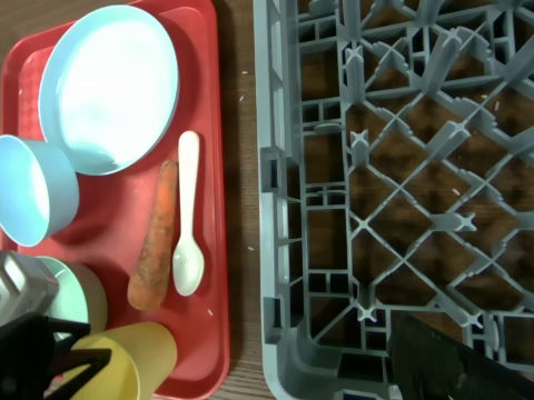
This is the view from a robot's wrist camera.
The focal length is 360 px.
1. For a person standing where the camera is and facing the same way, which hand, left or right, is farther from the large pale blue plate at (109, 78)?
A) right B) left
A) right
2. Where should a text box go to avoid covering the large pale blue plate at (109, 78), right or left?
A) right B) left
A) right
